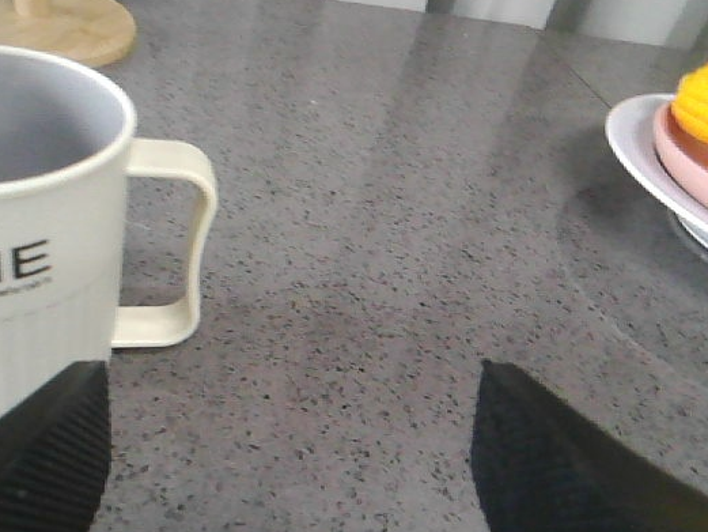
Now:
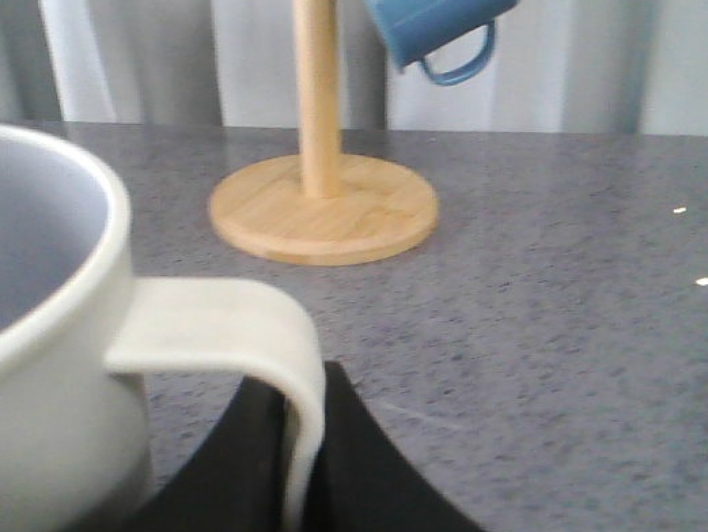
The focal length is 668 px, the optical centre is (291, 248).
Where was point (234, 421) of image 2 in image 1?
on the gripper
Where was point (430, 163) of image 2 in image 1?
[143, 2]
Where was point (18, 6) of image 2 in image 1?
out of view
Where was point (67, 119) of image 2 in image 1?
out of view
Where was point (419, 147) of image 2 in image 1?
out of view
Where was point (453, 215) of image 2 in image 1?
[148, 44]
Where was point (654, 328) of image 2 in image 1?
[266, 129]
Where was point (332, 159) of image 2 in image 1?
out of view
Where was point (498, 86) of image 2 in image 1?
out of view
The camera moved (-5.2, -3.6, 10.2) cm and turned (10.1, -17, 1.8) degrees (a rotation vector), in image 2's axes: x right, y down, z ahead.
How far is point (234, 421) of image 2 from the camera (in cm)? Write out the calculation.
Same point in image 1: it moves with the camera, so can't triangulate
Depth: about 9.3 cm
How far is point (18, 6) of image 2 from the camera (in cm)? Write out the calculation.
Same point in image 1: out of view, so can't triangulate
Depth: about 55.0 cm
